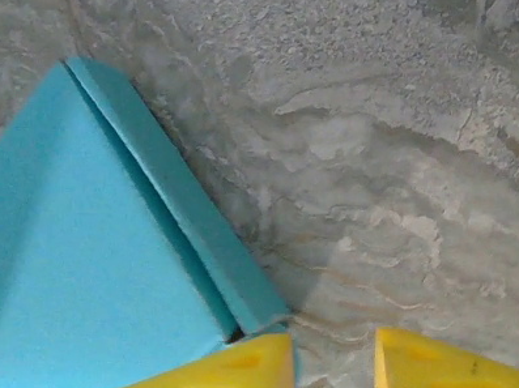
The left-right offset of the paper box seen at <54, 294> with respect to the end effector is 0.105 metres left.
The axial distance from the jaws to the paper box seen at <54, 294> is 0.083 metres.
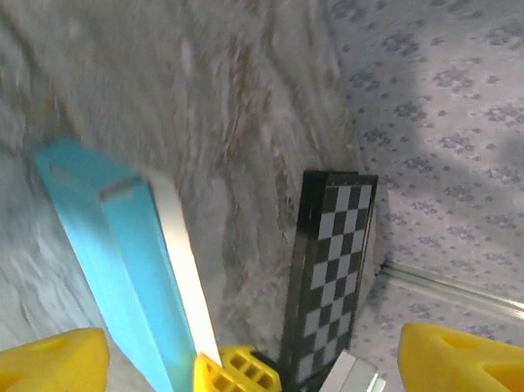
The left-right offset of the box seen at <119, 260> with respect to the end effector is 0.076 metres left.
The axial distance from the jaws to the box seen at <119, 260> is 0.117 metres.
